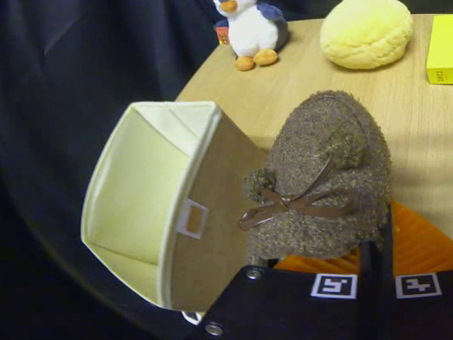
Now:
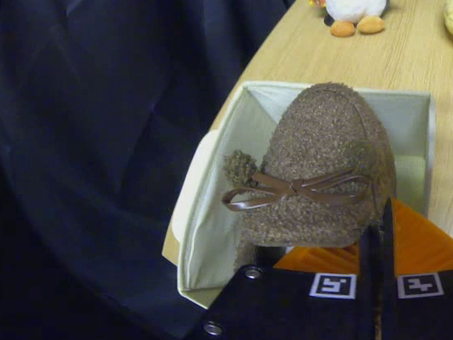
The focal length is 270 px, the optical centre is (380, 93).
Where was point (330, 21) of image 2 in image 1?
[236, 58]
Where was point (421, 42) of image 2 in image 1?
[306, 68]
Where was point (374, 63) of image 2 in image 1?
[263, 91]
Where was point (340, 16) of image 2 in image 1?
[240, 52]
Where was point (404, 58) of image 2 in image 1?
[288, 83]
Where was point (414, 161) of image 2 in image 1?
hidden
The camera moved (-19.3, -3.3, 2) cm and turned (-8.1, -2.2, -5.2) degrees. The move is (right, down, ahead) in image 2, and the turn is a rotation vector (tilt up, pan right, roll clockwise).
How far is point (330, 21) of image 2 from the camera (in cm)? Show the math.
In image 1: (236, 58)
Lens distortion: too large to triangulate
Depth by eye: about 52.8 cm
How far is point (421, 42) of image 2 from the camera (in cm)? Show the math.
In image 1: (306, 68)
Lens distortion: too large to triangulate
Depth by eye: about 48.6 cm
